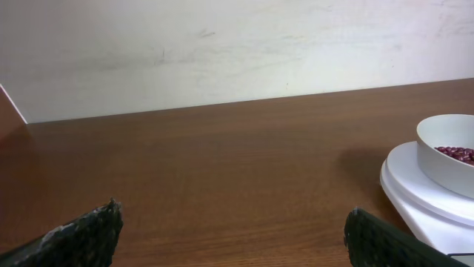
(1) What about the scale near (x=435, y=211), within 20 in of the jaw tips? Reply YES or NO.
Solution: YES.
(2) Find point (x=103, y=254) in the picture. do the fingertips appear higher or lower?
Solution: Higher.
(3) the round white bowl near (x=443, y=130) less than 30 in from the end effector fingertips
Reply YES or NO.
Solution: YES.
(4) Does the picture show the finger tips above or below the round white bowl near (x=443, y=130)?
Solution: Below.
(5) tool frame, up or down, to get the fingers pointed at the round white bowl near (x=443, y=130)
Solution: Down.
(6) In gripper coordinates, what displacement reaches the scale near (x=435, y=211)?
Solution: Right 8.1 in, then down 4.3 in, then forward 4.6 in.
